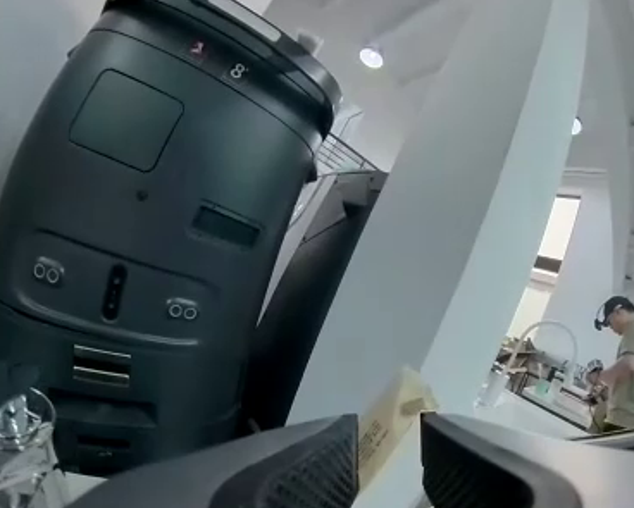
Range to point x=464, y=315? -> 0.272m
Which is closer: point x=533, y=388, point x=336, y=254? -> Point x=336, y=254
Point x=557, y=384 — depth? -> 0.980m
I want to know how far point x=453, y=319 is from the camera. -> 0.264m
I'd like the distance from the camera to point x=600, y=167. -> 2.905m
